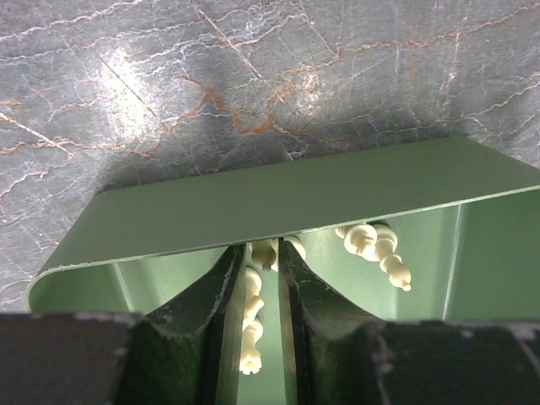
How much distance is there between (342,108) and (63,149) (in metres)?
0.117

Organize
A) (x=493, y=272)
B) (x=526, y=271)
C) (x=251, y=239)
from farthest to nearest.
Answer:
(x=493, y=272) → (x=526, y=271) → (x=251, y=239)

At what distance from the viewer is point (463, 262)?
19.5 centimetres

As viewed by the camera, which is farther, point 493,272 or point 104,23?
point 493,272

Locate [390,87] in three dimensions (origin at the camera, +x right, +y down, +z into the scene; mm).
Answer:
(51, -49, 154)

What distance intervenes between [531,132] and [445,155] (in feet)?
0.207

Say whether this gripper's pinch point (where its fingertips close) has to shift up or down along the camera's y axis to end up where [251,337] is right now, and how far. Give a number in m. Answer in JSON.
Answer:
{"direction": "down", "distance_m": 0.052}

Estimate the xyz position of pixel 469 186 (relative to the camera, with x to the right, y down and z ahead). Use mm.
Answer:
(65, -5, 119)

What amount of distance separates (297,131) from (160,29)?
2.60 inches

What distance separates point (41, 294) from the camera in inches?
4.40

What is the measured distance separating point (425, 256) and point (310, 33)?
130 mm

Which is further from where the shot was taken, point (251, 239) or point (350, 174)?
point (350, 174)

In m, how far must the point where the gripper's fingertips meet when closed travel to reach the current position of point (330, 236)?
0.048

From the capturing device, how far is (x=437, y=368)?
0.031 metres

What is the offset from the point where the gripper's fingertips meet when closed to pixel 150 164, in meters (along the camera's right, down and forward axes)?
(-0.047, -0.035, 0.006)

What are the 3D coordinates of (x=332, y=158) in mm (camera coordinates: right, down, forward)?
(27, -19, 157)

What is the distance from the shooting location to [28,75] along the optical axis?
0.133 meters

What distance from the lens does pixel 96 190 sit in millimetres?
156

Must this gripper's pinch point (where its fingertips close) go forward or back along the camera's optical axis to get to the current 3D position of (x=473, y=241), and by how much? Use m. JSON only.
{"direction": "forward", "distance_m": 0.034}

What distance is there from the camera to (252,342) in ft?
0.618

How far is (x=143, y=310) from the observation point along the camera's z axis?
187 millimetres

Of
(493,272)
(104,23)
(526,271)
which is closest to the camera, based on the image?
(104,23)

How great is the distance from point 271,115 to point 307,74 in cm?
2.2

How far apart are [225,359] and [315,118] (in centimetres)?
11.0

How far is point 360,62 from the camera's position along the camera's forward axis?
14.8 cm

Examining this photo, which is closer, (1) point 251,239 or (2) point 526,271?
(1) point 251,239

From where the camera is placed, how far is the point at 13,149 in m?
0.144
